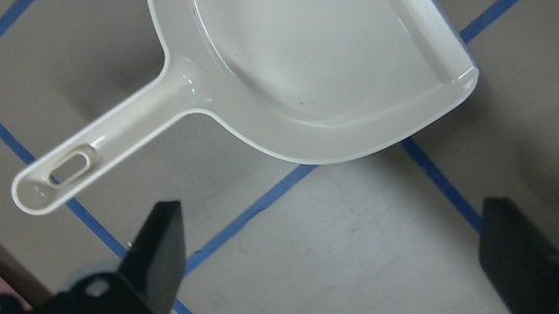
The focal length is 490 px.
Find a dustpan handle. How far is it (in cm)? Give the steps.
Pixel: (115, 136)
Endpoints: (17, 204), (197, 78)
Size in the image = √((197 − 17)² + (204 − 78)²) = 220 px
Physical size ≈ 16.0 cm
Distance from the camera = focal length × physical size / size in the image = 490 × 16.0 / 220 = 35.6 cm
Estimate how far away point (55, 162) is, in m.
0.35
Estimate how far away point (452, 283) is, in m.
0.38
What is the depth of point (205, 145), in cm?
38.2
